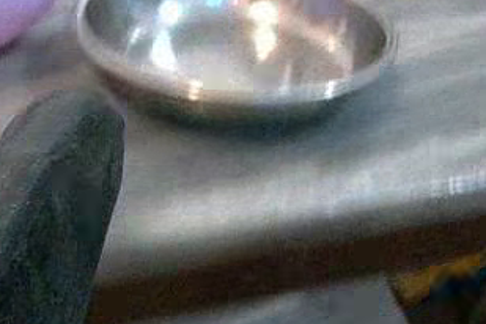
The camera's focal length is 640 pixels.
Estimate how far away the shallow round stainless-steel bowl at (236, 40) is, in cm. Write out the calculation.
Real size ≈ 15.2 cm
Endpoints: (81, 40), (393, 40)
Size in pixels = 393 - 81 = 312 px
Distance from the camera = focal length * real size / size in pixels = 640 * 15.2 / 312 = 31.2 cm
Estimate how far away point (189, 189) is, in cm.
25.2
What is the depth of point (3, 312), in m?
0.06
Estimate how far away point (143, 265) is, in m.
0.23
